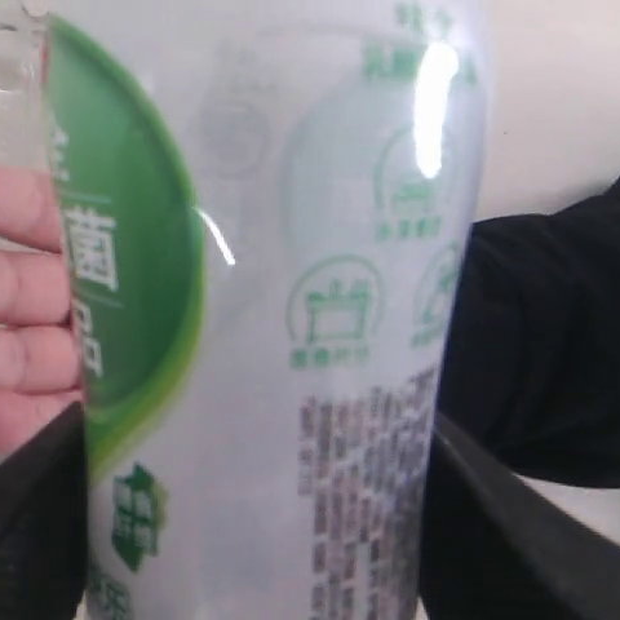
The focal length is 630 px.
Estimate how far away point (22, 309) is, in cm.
17.4
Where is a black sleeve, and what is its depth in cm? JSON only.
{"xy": [556, 377], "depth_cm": 29.9}
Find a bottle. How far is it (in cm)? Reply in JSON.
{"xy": [269, 160], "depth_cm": 6.8}
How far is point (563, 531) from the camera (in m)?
0.077
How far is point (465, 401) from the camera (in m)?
0.279
